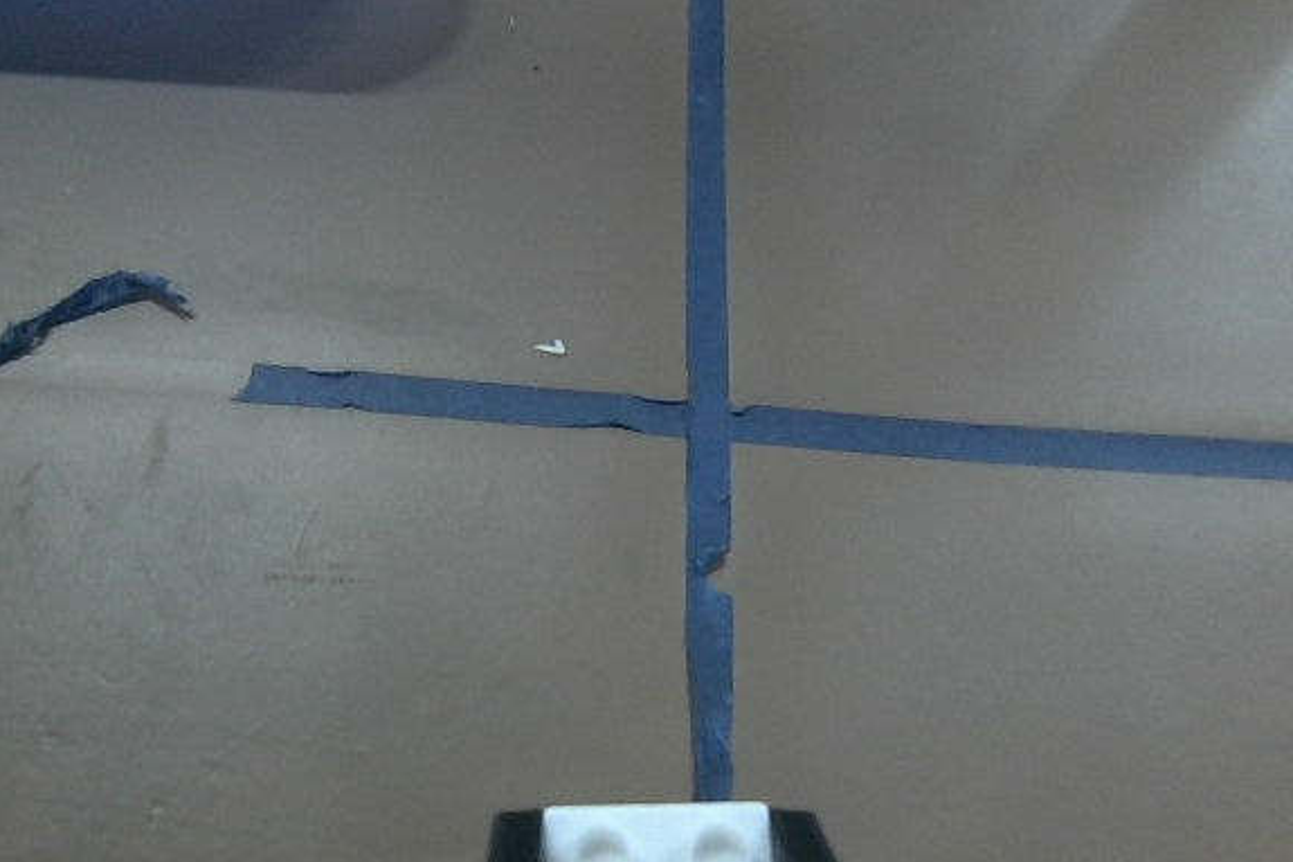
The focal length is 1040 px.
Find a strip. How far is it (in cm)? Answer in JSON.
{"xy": [401, 394], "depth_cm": 23.3}
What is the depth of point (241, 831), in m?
0.190
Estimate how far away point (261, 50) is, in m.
0.277
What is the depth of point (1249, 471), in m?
0.236
